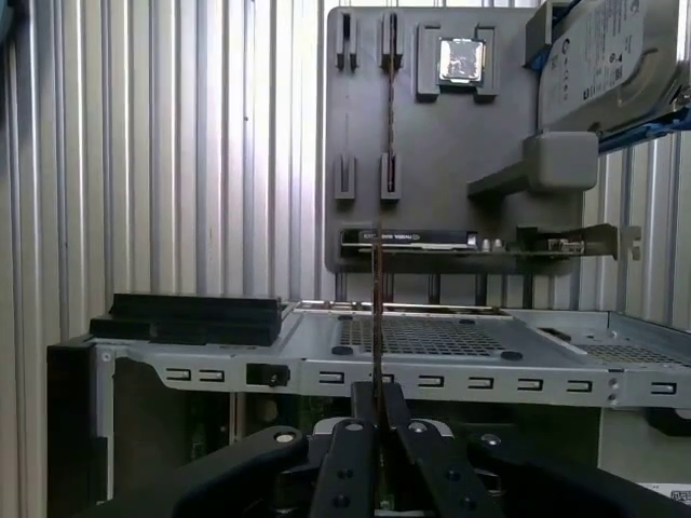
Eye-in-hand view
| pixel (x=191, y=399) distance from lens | 13.8 inches |
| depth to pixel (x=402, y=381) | 7.4 inches |
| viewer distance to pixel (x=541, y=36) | 12.2 inches |
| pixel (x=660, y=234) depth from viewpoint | 14.0 inches |
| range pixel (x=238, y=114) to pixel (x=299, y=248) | 4.8 inches |
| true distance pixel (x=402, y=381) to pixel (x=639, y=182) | 11.8 inches |
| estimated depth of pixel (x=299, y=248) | 14.1 inches |
